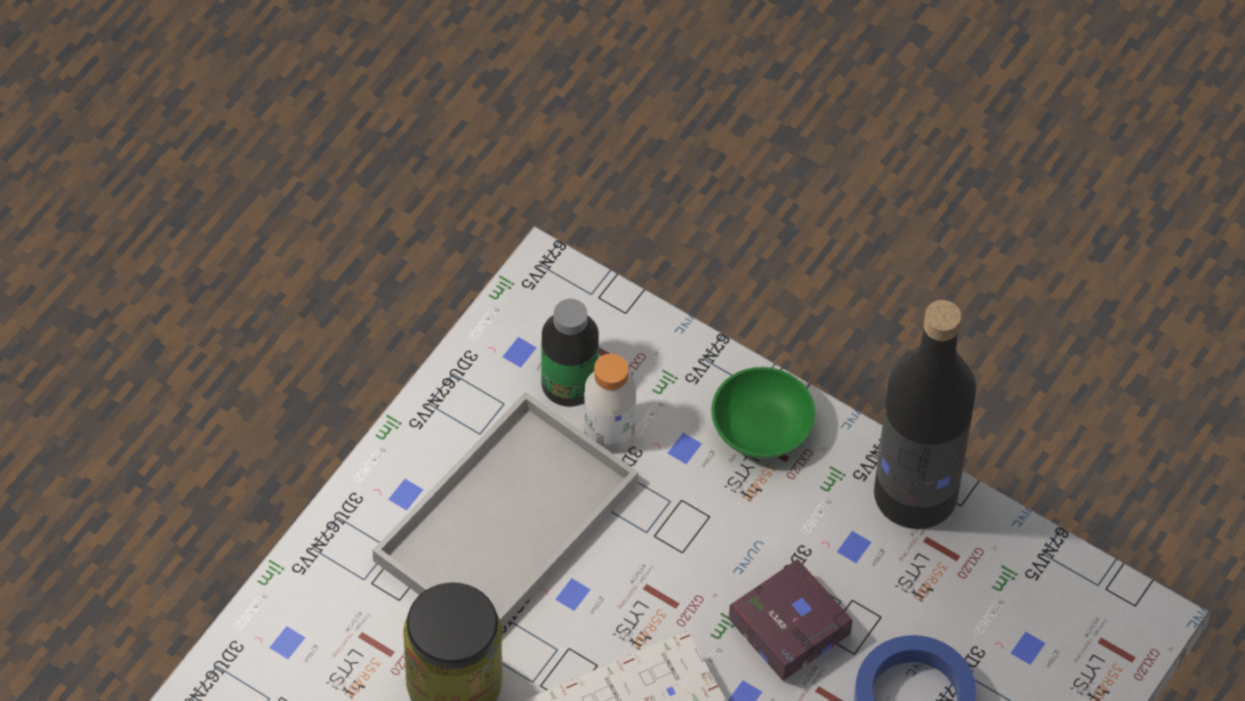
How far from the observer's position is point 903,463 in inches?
149.68

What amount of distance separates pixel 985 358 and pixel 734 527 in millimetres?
1087

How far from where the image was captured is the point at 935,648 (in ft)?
12.471

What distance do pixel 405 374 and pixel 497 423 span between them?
3.239 feet

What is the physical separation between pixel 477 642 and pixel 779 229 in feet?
4.585

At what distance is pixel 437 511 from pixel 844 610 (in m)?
0.374

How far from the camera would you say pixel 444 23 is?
5148 millimetres

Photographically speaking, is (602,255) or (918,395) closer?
(918,395)

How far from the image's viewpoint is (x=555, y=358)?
12.749 ft

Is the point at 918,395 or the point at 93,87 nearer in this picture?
the point at 918,395

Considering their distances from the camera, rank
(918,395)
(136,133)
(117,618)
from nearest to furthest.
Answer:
(918,395), (117,618), (136,133)

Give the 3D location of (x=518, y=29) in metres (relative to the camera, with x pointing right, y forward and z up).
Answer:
(-0.123, 5.145, 0.379)

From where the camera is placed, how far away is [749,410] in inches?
155.40

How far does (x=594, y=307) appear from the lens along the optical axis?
4.006m

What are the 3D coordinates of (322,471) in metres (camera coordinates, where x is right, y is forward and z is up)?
(-0.333, 4.827, -0.134)

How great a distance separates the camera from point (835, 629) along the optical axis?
12.483 feet

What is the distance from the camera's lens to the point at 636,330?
399.4 cm
